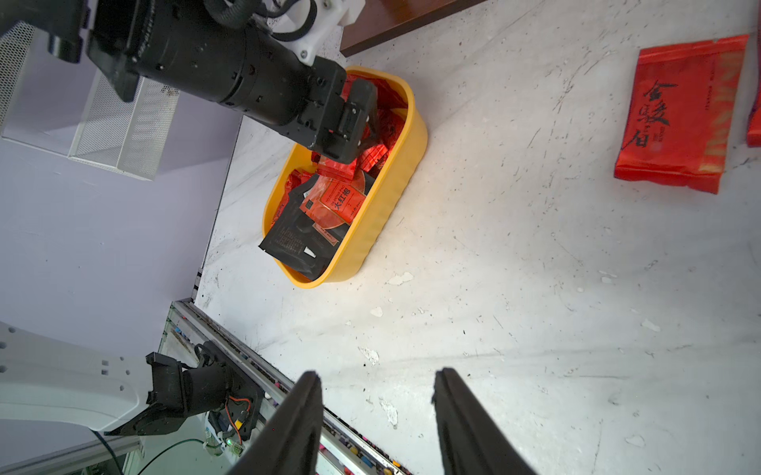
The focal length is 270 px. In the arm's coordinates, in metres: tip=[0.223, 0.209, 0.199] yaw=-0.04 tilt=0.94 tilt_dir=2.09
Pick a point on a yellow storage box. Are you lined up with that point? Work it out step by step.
Yellow storage box: at (391, 185)
Spot straight below the gripper: (497, 344)
Offset right in the image ≈ -0.082 m
Offset up in the image ≈ 0.150 m
Image right, in the arm's axes = (cos(yaw), sin(yaw)) = (cos(-0.04), sin(-0.04)) = (0.999, -0.040)
Image up, in the arm's axes = (-sin(yaw), cos(yaw)) = (0.040, 0.999)
Move = offset right * image right + offset up * image up = -0.082 * (0.999, -0.040) + 0.150 * (0.040, 0.999) = (-0.076, 0.153) m
Target = tip + move = (0.223, 0.209) + (-0.076, 0.153) = (0.147, 0.362) m
Length of the move = sqrt((-0.076)^2 + 0.153^2) = 0.171 m
Lined up (within 0.02 m)? 0.171 >= 0.02, so no
